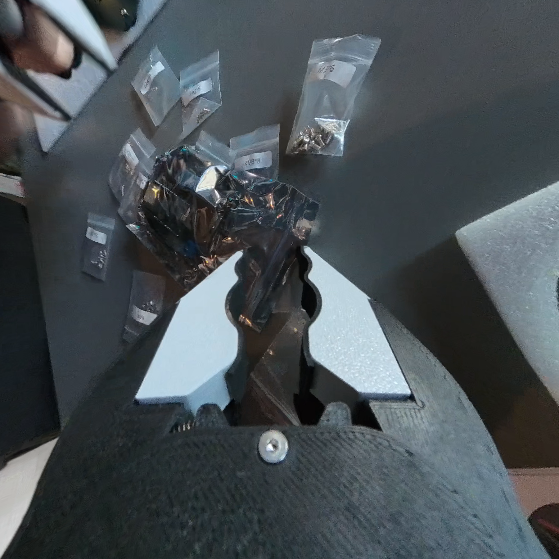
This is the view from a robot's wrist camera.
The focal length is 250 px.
Camera distance of the point at <33, 432>? (in cm) Looks like 27.5 cm.
Which is more close to camera, the point at <155, 155> or the point at <396, 2>? The point at <396, 2> is in front.
Is the gap between the camera and the point at <205, 228> smaller than 9.3 cm? True or false? False
depth from camera for the point at <218, 281>
(in cm) The depth is 10.5 cm.
How far is the point at <43, 290> from me, looking through this camera? (in cm) Maybe 29.0 cm.
How much distance separates the camera from the point at <482, 145>? (in cm) 11.7 cm.
